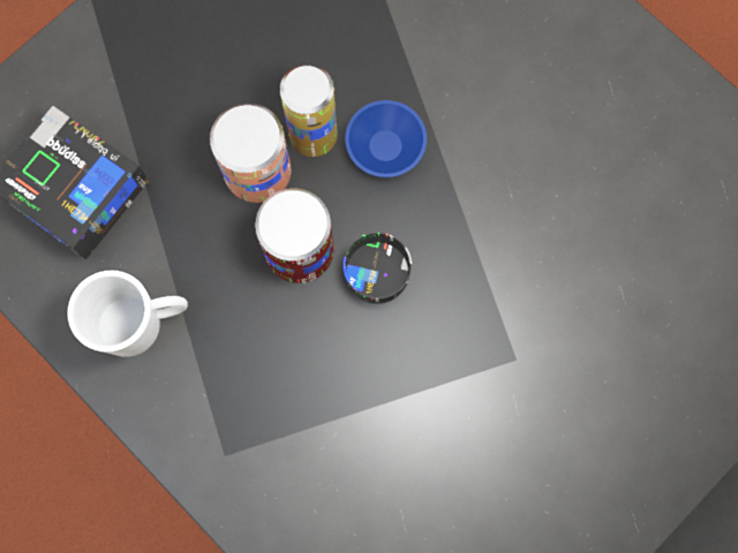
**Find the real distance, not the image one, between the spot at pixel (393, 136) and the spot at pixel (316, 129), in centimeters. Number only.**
12

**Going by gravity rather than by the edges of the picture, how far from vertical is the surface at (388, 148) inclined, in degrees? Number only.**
90

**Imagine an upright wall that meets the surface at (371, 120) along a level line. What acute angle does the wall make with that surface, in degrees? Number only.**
46

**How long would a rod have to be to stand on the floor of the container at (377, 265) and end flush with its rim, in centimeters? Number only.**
3

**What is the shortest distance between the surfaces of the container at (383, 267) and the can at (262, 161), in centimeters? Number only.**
10

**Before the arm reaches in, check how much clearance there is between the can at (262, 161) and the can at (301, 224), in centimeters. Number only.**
3

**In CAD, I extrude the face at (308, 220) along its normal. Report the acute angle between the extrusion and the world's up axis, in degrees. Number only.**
0

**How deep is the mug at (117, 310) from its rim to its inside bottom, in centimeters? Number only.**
8

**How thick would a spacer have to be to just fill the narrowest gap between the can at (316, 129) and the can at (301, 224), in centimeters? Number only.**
7

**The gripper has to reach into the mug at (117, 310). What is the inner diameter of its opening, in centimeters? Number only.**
7

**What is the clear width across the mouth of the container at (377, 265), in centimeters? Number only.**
7

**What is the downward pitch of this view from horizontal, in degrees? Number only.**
77

